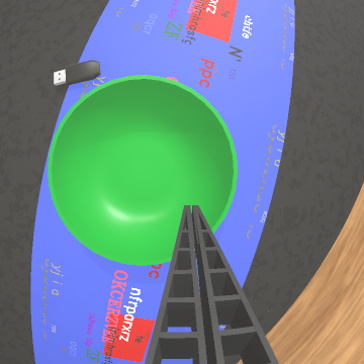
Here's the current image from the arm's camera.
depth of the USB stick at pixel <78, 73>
15.5 centimeters

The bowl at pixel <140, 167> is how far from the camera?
17.0 centimeters

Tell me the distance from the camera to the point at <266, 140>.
18.9 centimeters

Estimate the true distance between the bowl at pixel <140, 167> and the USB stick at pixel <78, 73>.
9.8 centimeters

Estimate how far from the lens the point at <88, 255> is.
17.1 centimeters

